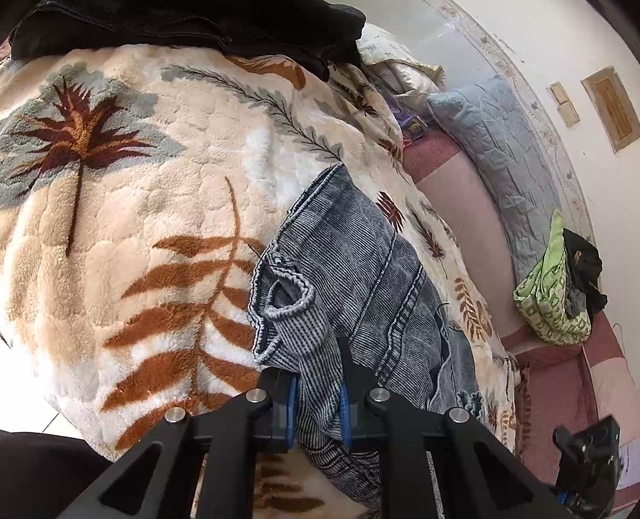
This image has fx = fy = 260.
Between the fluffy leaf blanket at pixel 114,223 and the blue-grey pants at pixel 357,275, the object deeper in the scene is the blue-grey pants.
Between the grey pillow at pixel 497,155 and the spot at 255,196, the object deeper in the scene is the grey pillow at pixel 497,155.
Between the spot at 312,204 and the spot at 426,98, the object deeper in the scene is the spot at 426,98.
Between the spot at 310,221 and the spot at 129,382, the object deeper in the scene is the spot at 310,221.
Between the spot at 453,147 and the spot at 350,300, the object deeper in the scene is the spot at 453,147.
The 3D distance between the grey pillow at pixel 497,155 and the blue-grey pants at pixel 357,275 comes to 666 mm.
